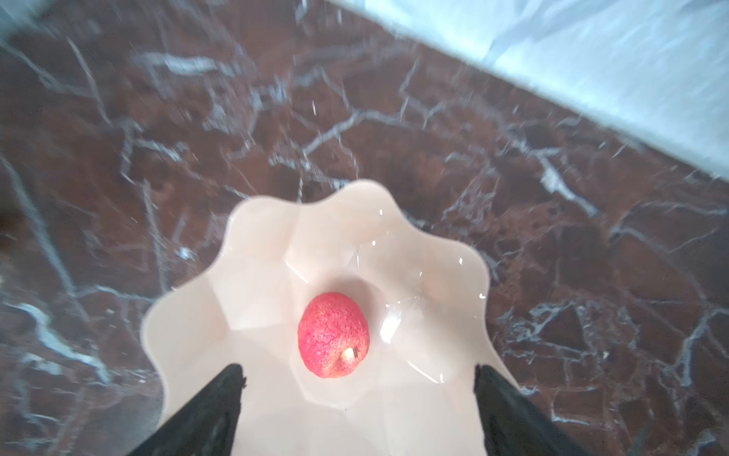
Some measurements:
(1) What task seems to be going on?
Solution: The gripper seems to be either picking up a small red object from a bowl or placing it there.
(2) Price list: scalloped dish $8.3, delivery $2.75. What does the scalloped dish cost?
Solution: The scalloped dish costs $8.3.
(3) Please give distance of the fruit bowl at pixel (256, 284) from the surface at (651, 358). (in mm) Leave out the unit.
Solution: 365
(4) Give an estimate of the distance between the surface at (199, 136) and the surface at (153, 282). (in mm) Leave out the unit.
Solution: 154
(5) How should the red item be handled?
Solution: Grip it gently around its sides so it isn't squashed or dropped.
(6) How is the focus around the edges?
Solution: Soft and blurry, especially at the left.
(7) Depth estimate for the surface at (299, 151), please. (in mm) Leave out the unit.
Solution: 289
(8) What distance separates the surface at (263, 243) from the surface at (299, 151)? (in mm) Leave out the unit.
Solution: 121
